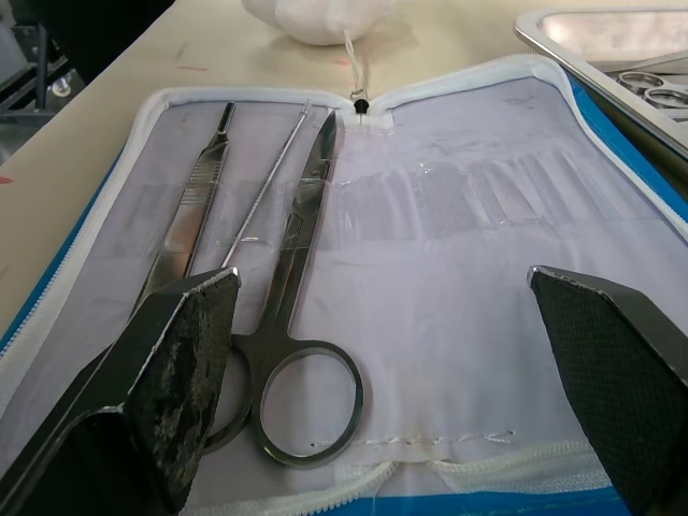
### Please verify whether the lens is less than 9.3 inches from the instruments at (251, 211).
Yes.

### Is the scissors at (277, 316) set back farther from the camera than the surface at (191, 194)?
No.

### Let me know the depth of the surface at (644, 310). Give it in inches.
2.6

